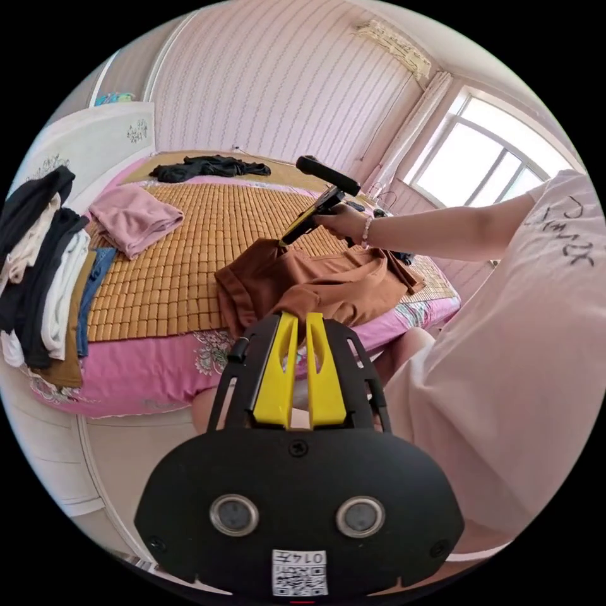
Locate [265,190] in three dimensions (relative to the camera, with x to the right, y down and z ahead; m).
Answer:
(-0.203, -0.616, 0.789)

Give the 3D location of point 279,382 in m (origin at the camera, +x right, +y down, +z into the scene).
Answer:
(-0.011, 0.032, 0.073)

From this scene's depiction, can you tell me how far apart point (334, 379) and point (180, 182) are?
3.453ft

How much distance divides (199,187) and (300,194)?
1.816 feet

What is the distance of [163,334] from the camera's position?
272 millimetres

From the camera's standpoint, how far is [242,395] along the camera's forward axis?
0.07 m

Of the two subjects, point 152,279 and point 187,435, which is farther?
point 187,435

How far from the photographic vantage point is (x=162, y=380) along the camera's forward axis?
24.1cm

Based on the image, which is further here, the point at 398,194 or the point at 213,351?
the point at 398,194

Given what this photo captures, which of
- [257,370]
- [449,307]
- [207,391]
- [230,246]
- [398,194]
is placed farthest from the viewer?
[398,194]

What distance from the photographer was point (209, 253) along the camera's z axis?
41.9 cm

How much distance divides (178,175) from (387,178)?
2138 mm

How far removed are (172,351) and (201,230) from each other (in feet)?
1.26

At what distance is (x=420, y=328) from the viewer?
0.57m

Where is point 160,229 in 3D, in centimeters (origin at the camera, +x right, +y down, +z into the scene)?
(-42.4, -23.3, 38.5)

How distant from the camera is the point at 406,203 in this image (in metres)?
1.69

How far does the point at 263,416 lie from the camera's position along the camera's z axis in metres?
0.06

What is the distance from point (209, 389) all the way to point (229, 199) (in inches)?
27.92

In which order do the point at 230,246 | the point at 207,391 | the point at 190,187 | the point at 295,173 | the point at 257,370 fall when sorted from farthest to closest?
the point at 295,173, the point at 190,187, the point at 230,246, the point at 207,391, the point at 257,370

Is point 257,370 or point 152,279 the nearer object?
point 257,370

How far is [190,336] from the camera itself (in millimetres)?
296

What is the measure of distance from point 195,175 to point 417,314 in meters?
1.26

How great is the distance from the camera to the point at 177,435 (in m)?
0.48
